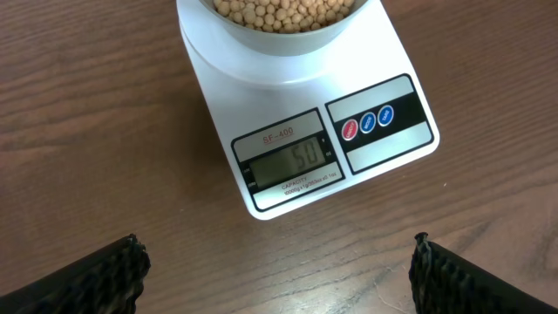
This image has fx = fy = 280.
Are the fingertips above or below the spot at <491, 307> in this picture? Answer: above
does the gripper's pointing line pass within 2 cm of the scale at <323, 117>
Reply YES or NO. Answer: NO
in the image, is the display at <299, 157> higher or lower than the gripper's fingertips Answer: higher
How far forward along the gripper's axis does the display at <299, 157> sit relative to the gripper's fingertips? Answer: roughly 11.3 cm
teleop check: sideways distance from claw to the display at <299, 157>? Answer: right: 1.4 cm
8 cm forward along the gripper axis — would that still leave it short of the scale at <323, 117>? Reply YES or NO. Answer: YES
